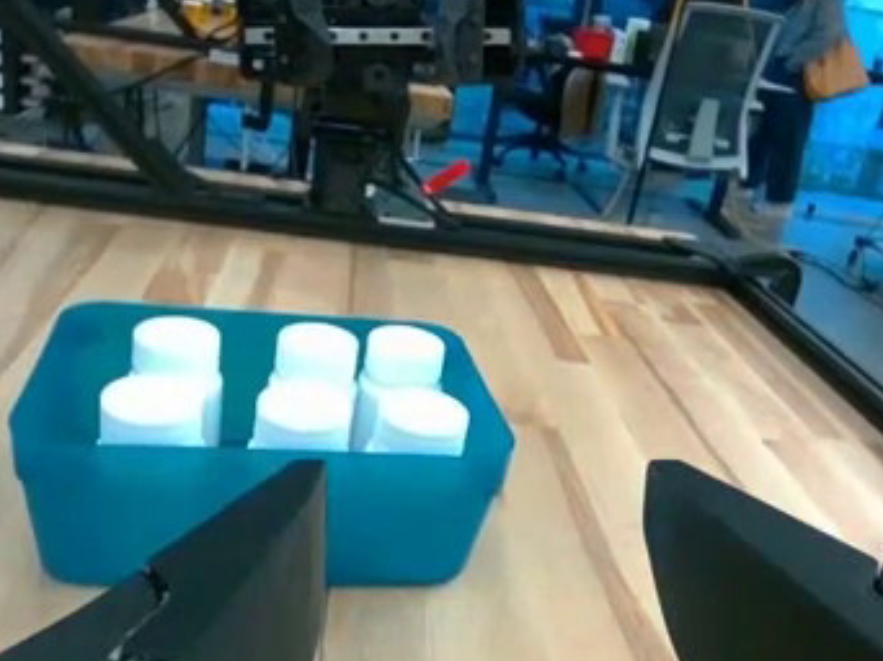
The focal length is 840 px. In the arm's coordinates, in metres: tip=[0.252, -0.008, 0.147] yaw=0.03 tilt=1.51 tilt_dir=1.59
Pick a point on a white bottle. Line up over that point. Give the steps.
White bottle: pixel (406, 349)
Spot straight below the gripper: below the picture
Gap right in the picture ~ -0.010 m
Gap up in the picture ~ 0.255 m
Picture right, in the arm's axes = (cos(yaw), sin(yaw)) = (cos(0.03), sin(0.03)) = (1.000, 0.030)
Picture up, in the arm's axes = (-sin(yaw), cos(yaw)) = (-0.030, 1.000)
Move = gap right * picture right + gap up * picture up = -0.010 * (1.000, 0.030) + 0.255 * (-0.030, 1.000) = (-0.018, 0.255) m
Goal = tip + move = (0.252, -0.008) + (-0.018, 0.255) = (0.234, 0.247) m
Length of the move = sqrt((-0.018)**2 + 0.255**2) = 0.256 m
Lined up before the move (within 0.02 m)? 0.256 >= 0.02, so no
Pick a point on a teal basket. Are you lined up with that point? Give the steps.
Teal basket: pixel (112, 497)
Spot straight below the gripper: below the picture
Gap right in the picture ~ -0.107 m
Gap up in the picture ~ 0.151 m
Picture right, in the arm's axes = (cos(yaw), sin(yaw)) = (cos(0.03), sin(0.03)) = (1.000, 0.030)
Picture up, in the arm's axes = (-sin(yaw), cos(yaw)) = (-0.030, 1.000)
Move = gap right * picture right + gap up * picture up = -0.107 * (1.000, 0.030) + 0.151 * (-0.030, 1.000) = (-0.112, 0.148) m
Goal = tip + move = (0.252, -0.008) + (-0.112, 0.148) = (0.140, 0.140) m
Length of the move = sqrt((-0.112)**2 + 0.148**2) = 0.186 m
Lined up (within 0.02 m)? 0.186 >= 0.02, so no
